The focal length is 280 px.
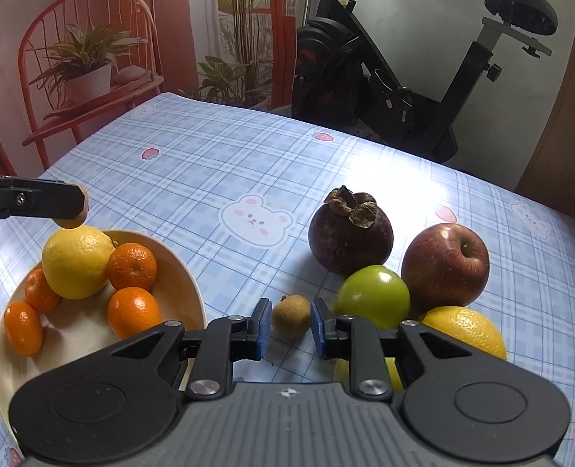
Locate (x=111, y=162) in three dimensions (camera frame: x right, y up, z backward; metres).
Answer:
(-0.225, 0.092, -0.316)

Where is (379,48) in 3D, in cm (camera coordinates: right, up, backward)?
(39.4, 79.6, -101.8)

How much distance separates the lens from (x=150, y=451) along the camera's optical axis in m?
0.04

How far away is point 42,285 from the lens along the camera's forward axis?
15.8 centimetres

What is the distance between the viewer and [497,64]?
67.7cm

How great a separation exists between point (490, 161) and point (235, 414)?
1219 mm

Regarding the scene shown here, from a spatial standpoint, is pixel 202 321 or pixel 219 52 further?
pixel 219 52

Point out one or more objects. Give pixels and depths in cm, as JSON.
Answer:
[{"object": "potted plant", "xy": [87, 69], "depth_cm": 53.4}, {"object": "mangosteen", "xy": [350, 234], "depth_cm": 17.8}, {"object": "red apple", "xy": [445, 265], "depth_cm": 15.5}, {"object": "cream bowl", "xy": [193, 288], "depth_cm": 16.7}, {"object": "yellow citrus", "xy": [464, 330], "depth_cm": 12.7}, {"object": "lemon", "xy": [77, 263], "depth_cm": 15.8}]

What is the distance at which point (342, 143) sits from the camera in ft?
1.12

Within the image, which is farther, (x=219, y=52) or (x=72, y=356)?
(x=219, y=52)

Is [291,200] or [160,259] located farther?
[291,200]

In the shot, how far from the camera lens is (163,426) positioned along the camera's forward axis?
4.2 cm

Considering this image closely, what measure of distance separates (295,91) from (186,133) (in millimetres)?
876

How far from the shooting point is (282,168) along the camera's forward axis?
29.9 centimetres

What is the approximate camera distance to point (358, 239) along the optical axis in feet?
0.58

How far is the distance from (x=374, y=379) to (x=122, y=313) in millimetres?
147

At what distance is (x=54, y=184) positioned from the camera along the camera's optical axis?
0.10 meters

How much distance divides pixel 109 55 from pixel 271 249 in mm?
744
